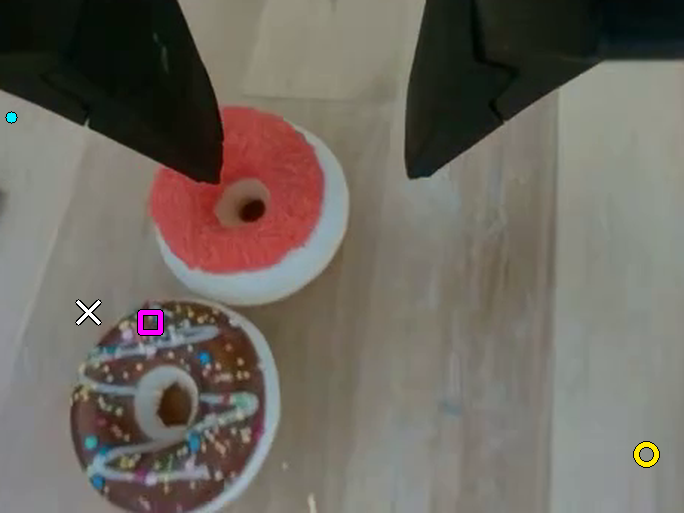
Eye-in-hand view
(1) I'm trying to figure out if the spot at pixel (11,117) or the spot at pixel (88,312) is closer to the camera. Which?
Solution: the spot at pixel (88,312)
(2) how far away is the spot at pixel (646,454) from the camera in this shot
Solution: 108 millimetres
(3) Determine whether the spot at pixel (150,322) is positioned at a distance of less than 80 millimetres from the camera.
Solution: no
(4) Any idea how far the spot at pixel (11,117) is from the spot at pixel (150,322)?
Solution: 106 millimetres
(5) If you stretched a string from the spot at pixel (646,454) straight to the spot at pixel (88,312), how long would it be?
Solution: 151 millimetres
